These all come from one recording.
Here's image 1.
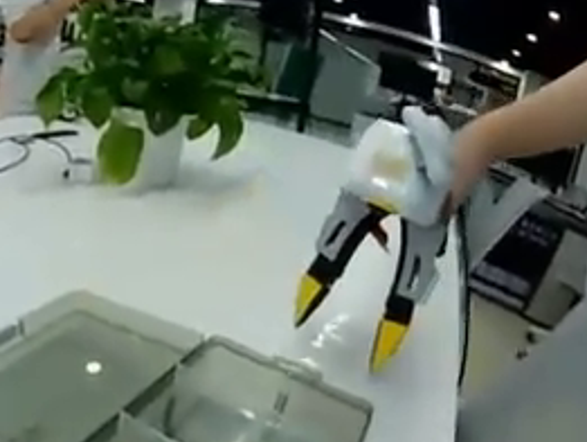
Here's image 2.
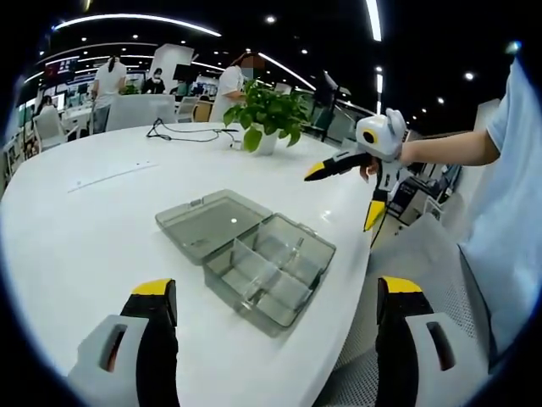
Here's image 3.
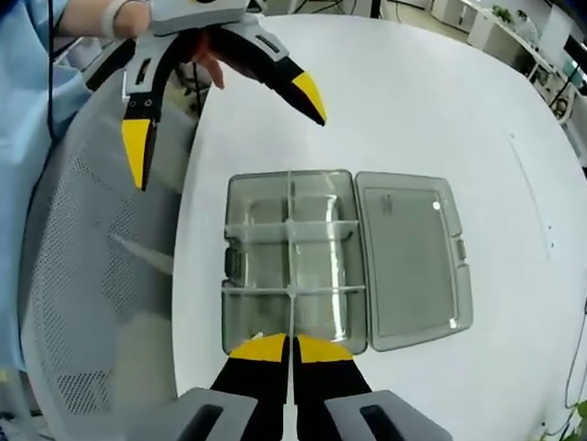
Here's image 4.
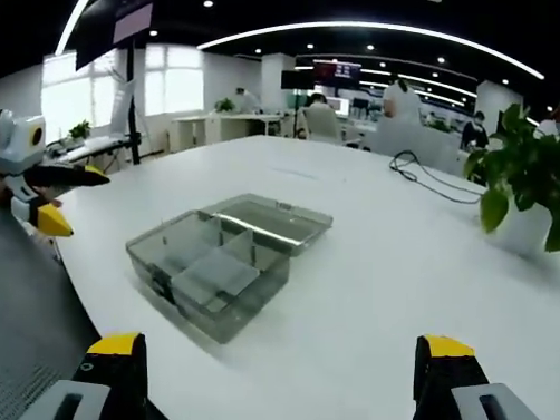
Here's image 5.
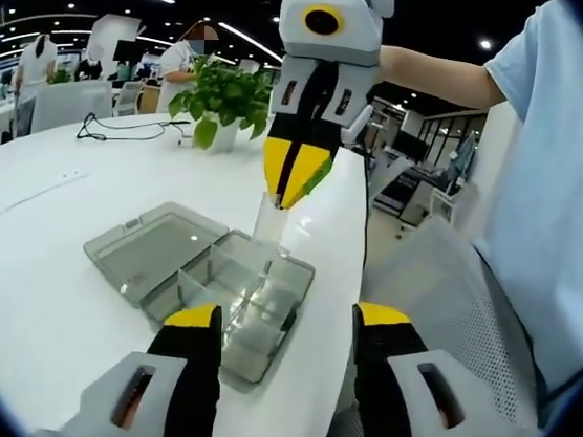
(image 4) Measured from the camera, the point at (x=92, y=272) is 242 mm away.
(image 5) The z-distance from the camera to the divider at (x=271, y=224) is 156 mm.
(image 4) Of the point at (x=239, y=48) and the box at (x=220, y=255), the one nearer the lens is the box at (x=220, y=255).
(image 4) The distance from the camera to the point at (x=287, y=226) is 321 mm.
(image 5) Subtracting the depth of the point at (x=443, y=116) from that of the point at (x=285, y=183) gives -3954 mm.
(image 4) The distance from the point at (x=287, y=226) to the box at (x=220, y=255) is 120 mm.
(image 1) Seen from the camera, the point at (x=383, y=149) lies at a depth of 319 mm.
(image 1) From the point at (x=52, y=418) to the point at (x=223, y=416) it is 116 mm.
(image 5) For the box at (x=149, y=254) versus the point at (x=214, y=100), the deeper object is the point at (x=214, y=100).
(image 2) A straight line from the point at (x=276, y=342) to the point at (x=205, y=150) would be 623 mm long.
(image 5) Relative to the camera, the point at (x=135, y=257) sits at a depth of 198 mm.
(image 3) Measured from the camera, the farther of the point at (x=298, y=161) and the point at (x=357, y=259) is the point at (x=298, y=161).
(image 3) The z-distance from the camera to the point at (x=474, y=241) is 216 mm.
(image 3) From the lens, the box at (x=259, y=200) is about 248 mm away.
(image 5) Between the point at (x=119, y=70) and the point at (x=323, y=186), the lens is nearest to the point at (x=323, y=186).
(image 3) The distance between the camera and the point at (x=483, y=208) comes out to 230 mm.
